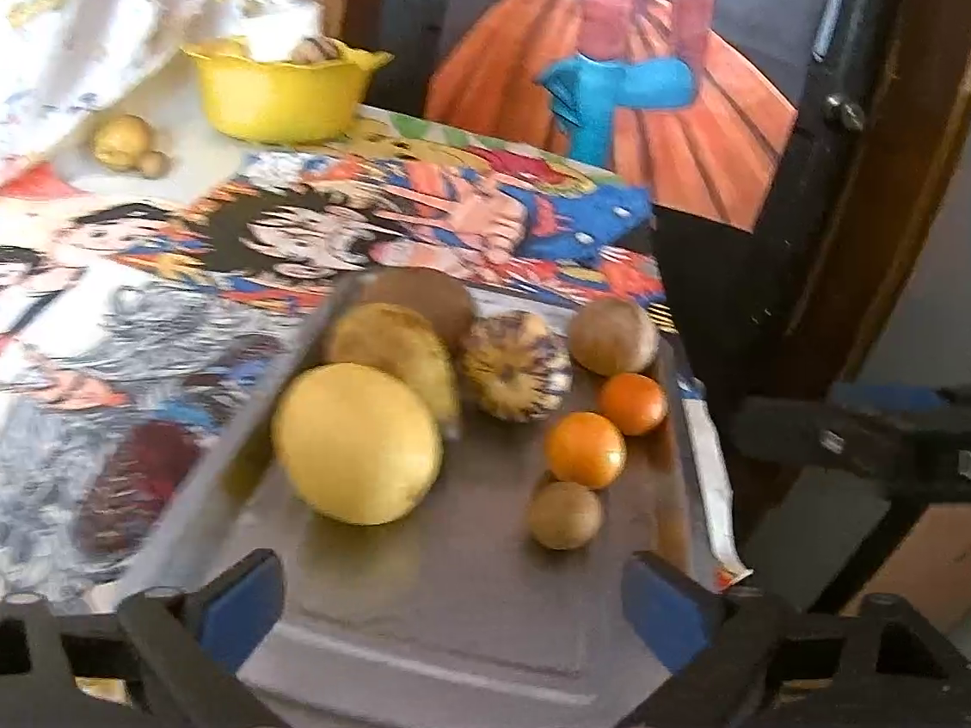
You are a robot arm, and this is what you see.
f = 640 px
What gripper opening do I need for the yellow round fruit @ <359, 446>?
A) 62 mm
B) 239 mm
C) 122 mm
A) 62 mm
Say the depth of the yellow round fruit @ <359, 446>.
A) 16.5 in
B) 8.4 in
B) 8.4 in
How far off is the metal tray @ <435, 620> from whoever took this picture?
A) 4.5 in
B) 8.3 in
B) 8.3 in
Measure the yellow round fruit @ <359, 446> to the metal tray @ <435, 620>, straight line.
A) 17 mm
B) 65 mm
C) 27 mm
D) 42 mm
B) 65 mm
